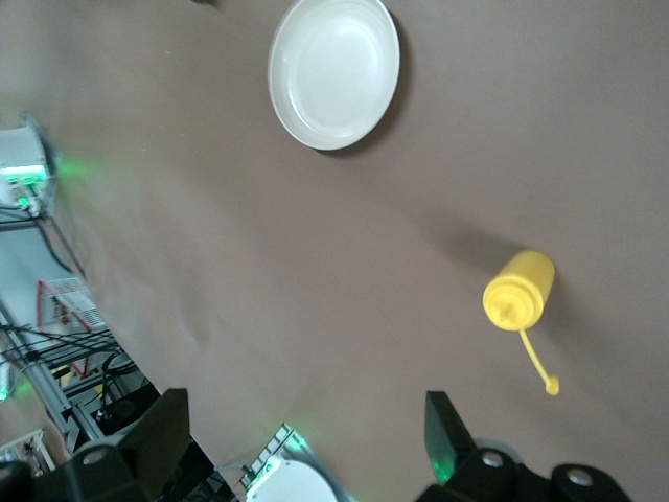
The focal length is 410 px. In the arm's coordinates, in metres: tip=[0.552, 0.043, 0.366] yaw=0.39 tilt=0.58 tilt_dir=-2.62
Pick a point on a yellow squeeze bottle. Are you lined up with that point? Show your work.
Yellow squeeze bottle: pixel (516, 295)
Going straight down, the gripper lands at: (498, 252)
Offset right in the picture ≈ 0.044 m
Offset up in the picture ≈ -0.006 m
Picture right, in the arm's axes = (cos(yaw), sin(yaw)) = (cos(0.39), sin(0.39)) = (0.925, 0.380)
Picture up, in the arm's axes = (-sin(yaw), cos(yaw)) = (-0.380, 0.925)
Move = offset right × picture right + offset up × picture up = 0.044 × (0.925, 0.380) + (-0.006) × (-0.380, 0.925) = (0.043, 0.011) m
Goal = tip + move = (0.552, 0.043) + (0.043, 0.011) = (0.595, 0.054) m
Distance to move = √(0.043² + 0.011²) = 0.044 m
Lined up (within 0.02 m)? 0.044 ≥ 0.02, so no
